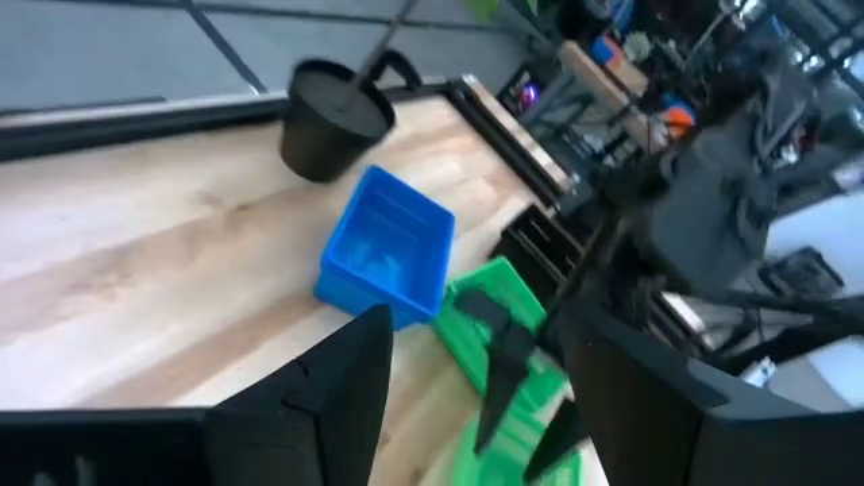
1. For alignment with the blue basket @ [385, 257], would you move the gripper left or right?
left
2. How far in front of the end effector tip, along its axis, is the blue basket @ [385, 257], in centimeters? Round it. Just the number.
36
